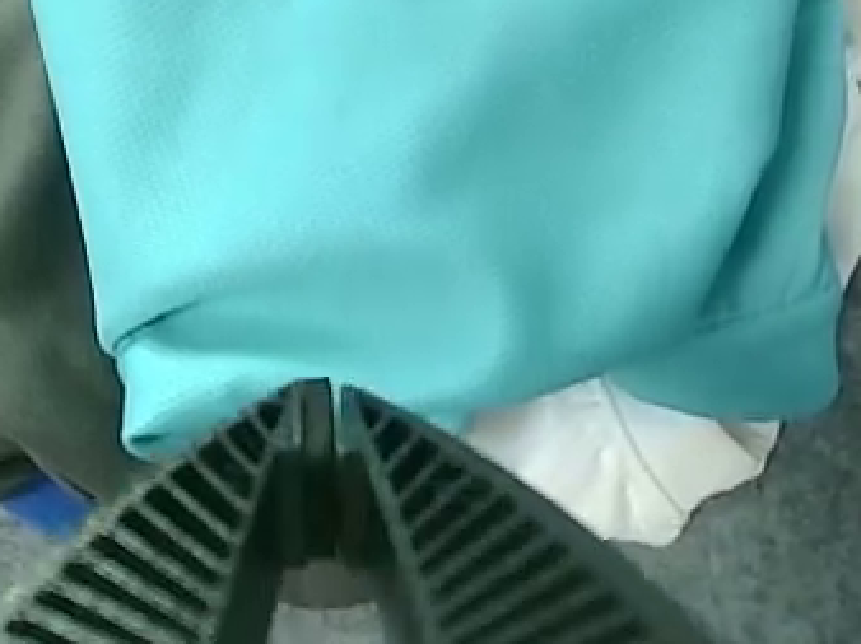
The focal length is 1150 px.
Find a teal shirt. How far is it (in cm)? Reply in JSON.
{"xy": [447, 98], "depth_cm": 19.9}
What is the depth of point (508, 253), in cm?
19.6
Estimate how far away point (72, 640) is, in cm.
9.1
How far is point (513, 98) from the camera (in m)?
0.201
